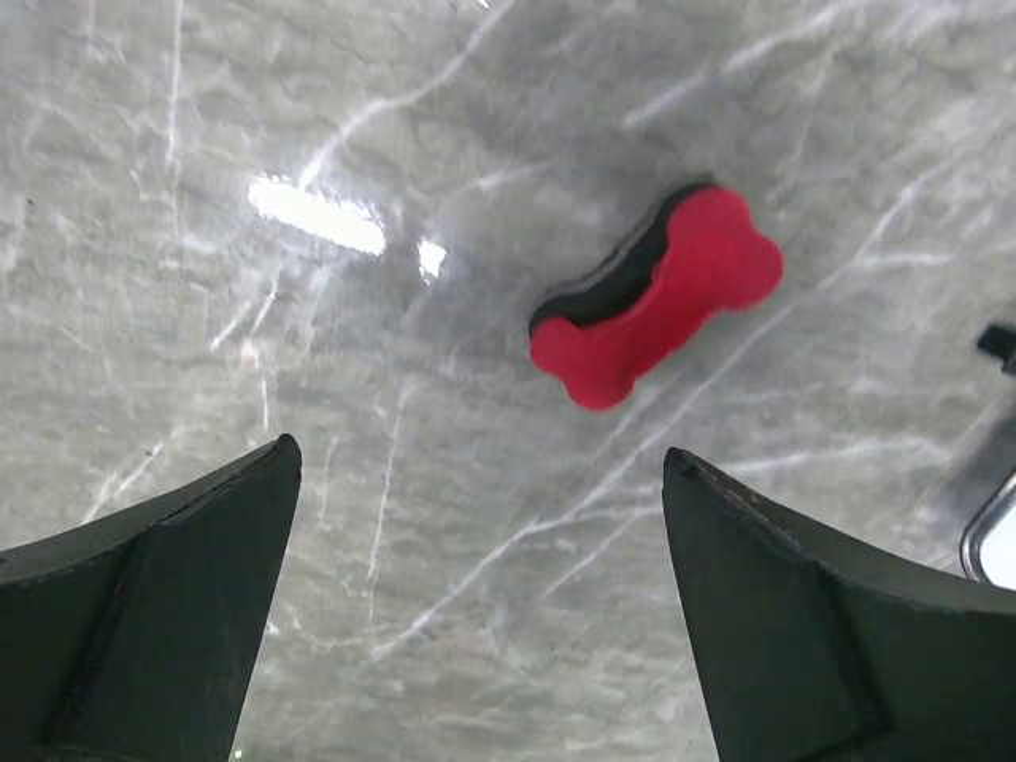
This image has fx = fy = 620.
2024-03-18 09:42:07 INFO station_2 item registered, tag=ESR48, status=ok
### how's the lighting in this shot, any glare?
it's bright, with a strong white glare reflecting off the surface on the left side.

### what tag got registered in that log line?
the tag in the log line is ESR48.

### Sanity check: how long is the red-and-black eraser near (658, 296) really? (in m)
About 0.071 metres.

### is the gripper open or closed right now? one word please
open

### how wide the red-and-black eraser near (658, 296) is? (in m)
Roughly 0.037 metres.

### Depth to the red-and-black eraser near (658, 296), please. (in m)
About 0.171 metres from the camera.

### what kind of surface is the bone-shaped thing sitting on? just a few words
a grey marble-patterned surface

